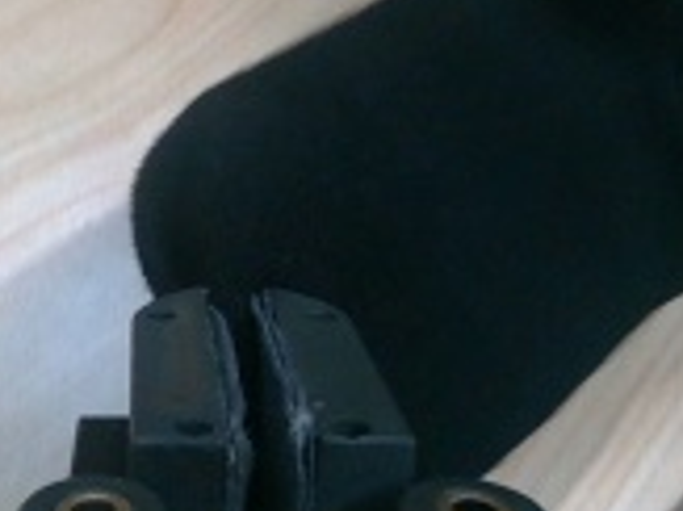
### Measure how far the surface at (x=492, y=458) and the surface at (x=492, y=303) are from each other. [inches] Digits only.
1.4

### Depth to the surface at (x=492, y=458), please. [inches] Digits only.
7.9

### Guess how far the surface at (x=492, y=303) is from the lens. [inches] Digits only.
8.6

### The surface at (x=127, y=123) is how far from the camera in inches? Digits only.
8.9

### What's the depth to the surface at (x=354, y=299) in inches? Digits only.
7.9

